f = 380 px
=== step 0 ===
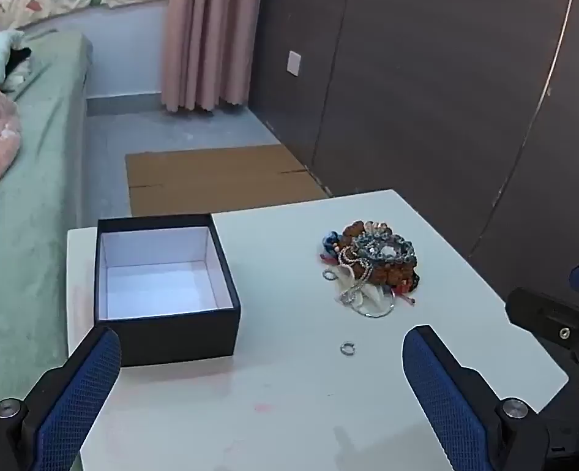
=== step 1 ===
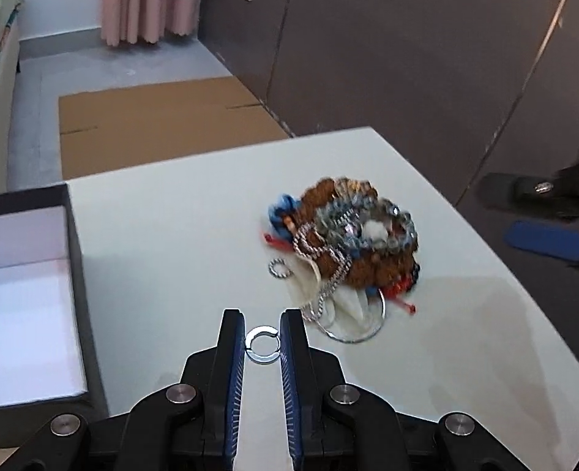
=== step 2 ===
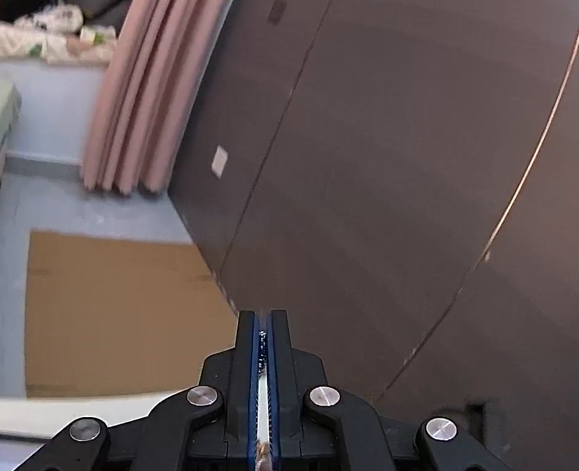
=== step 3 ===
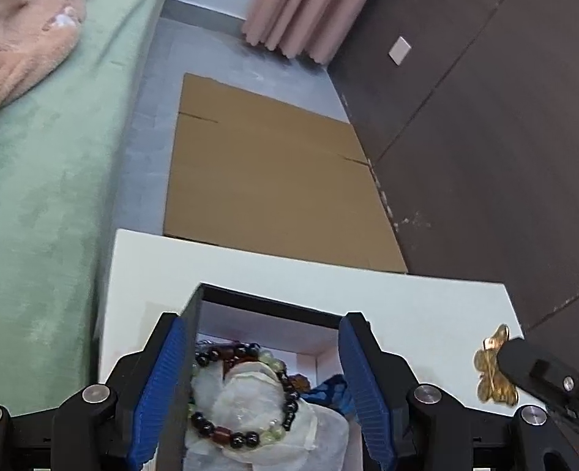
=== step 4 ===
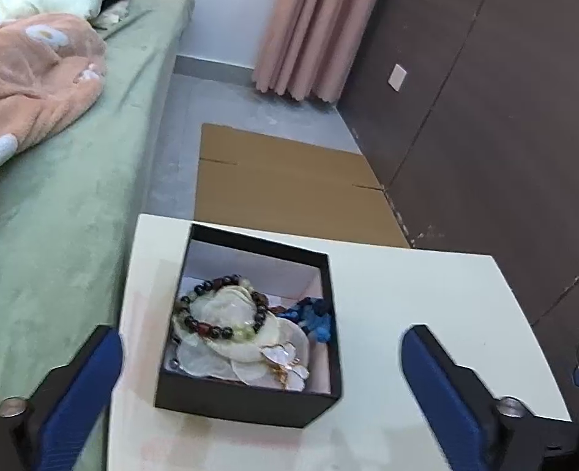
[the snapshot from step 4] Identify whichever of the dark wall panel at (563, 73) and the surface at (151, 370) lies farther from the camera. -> dark wall panel at (563, 73)
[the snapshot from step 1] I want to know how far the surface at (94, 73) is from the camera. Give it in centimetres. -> 118.5
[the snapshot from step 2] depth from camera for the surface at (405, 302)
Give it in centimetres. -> 74.7
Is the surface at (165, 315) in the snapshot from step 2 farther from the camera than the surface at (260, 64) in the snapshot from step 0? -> no
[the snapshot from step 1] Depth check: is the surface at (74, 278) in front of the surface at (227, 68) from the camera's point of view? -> yes
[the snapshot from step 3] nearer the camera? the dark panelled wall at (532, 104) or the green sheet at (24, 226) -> green sheet
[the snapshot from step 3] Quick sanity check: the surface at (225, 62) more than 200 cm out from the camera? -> no
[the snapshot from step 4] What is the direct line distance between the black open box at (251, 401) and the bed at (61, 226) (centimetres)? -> 21.9
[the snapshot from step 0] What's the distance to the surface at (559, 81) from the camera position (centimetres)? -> 53.5
